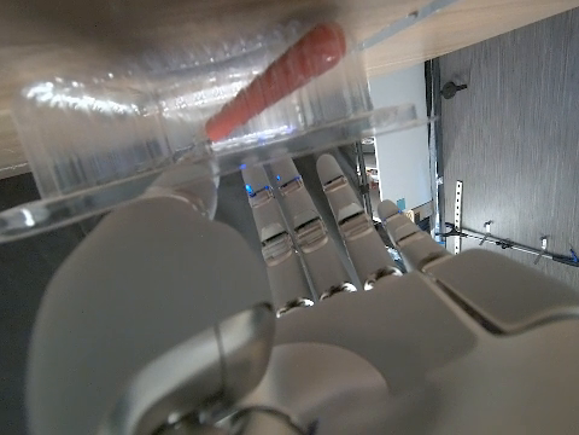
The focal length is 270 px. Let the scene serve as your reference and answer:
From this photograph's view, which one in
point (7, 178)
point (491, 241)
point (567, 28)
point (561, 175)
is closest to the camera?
point (7, 178)

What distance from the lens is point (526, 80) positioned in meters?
1.169

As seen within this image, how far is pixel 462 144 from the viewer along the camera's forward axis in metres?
1.548

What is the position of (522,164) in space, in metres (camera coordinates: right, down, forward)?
(1.165, -0.240, 1.282)

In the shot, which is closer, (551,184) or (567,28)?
(567,28)

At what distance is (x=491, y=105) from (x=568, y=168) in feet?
1.435

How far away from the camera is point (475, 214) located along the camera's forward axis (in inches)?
63.08

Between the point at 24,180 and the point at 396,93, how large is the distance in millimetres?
1683

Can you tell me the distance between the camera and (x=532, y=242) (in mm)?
1350

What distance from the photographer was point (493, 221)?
4.946ft

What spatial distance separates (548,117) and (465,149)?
0.423 m

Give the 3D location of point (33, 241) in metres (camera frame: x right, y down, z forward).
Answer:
(-0.591, 0.051, 0.654)

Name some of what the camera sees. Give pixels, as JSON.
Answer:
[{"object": "red handle", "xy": [279, 77]}, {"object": "clear plastic container", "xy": [105, 134]}]

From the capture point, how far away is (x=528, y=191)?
1.295 meters

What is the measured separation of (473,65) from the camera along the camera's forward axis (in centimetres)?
136.0

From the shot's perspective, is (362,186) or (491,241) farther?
(491,241)

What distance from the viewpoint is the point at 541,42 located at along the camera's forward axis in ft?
3.560

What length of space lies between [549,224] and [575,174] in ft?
0.828
